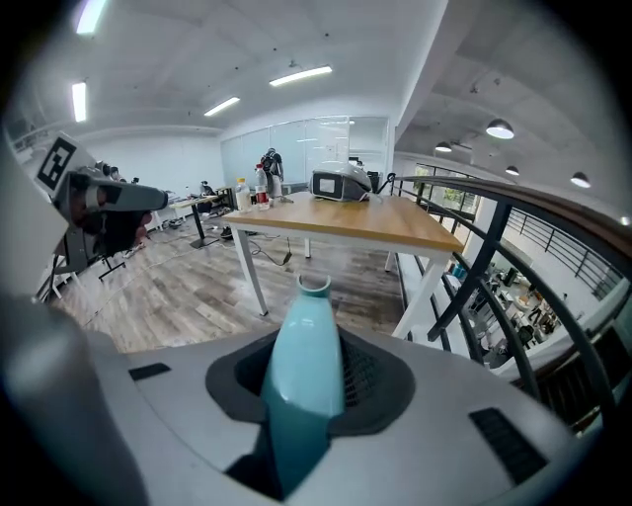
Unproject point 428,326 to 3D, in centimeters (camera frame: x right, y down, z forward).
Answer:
(78.3, 51.5, 81.9)

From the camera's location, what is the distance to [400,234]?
42.7 centimetres

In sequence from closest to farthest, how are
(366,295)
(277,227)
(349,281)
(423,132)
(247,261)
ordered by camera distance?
(277,227) < (247,261) < (366,295) < (349,281) < (423,132)

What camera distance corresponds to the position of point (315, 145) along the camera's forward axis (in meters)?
3.394

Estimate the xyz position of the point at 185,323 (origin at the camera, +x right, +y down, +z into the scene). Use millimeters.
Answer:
(-1049, 582, 916)

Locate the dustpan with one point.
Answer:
(304,366)

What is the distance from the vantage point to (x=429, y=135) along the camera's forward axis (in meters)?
3.860

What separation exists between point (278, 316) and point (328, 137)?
13.230 ft

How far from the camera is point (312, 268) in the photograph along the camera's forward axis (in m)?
1.628

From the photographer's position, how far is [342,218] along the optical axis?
57.1 cm

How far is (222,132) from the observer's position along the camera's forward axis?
407.3 cm

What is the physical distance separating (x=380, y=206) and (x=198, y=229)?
2.731 meters

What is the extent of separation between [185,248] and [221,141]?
471.3 cm

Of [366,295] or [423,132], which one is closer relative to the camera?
[366,295]

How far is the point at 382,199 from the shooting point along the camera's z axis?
3.351 ft

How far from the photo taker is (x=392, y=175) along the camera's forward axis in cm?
241.6

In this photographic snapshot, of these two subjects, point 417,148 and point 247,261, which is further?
point 417,148

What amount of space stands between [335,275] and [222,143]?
6.198 metres
